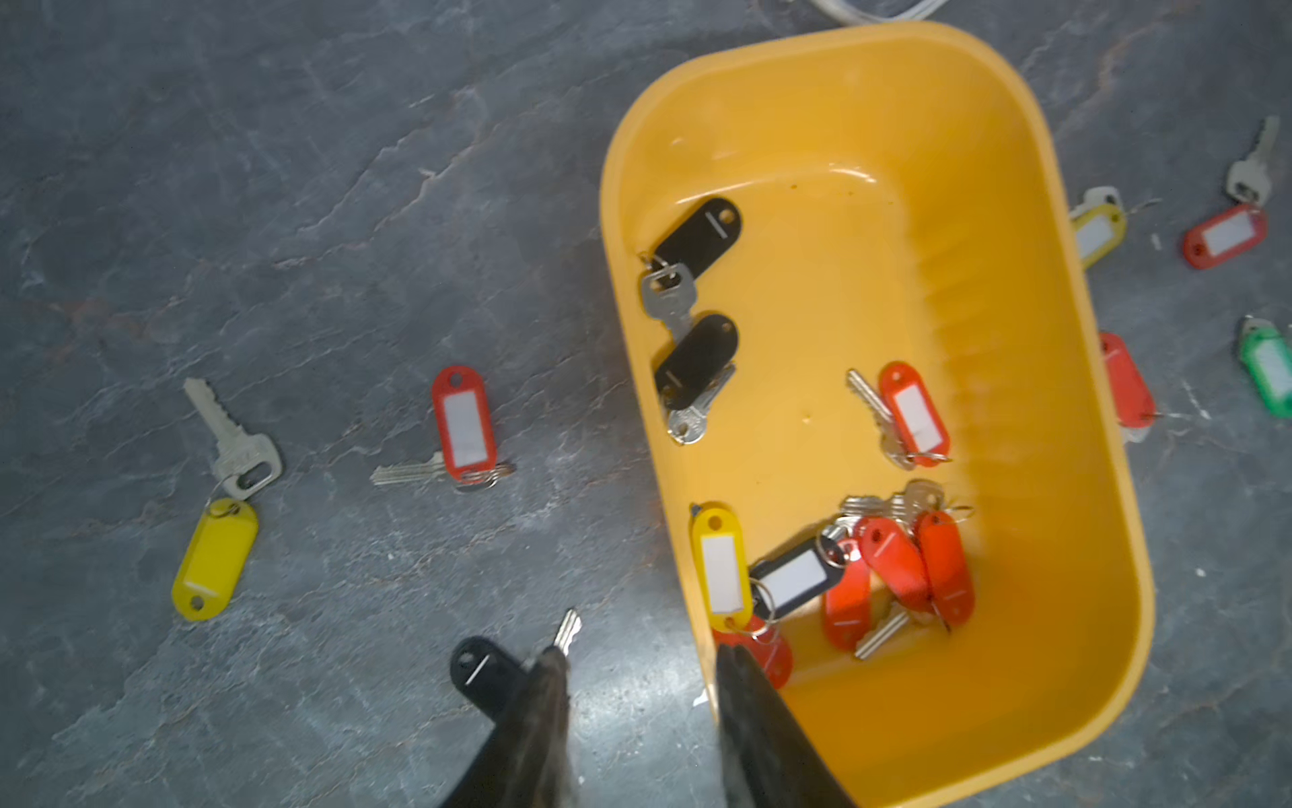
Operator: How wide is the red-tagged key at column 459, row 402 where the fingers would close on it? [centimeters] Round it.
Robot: 2 centimeters or so.
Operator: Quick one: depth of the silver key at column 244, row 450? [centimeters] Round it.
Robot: 19 centimeters or so.
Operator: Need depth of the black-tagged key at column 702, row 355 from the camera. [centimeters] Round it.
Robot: Approximately 21 centimeters.
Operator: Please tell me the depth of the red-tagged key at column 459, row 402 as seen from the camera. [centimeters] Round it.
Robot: Approximately 20 centimeters.
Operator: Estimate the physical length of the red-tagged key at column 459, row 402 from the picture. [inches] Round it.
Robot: That's around 2 inches.
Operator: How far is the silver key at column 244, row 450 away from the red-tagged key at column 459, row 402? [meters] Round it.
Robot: About 0.09 meters, straight-line.
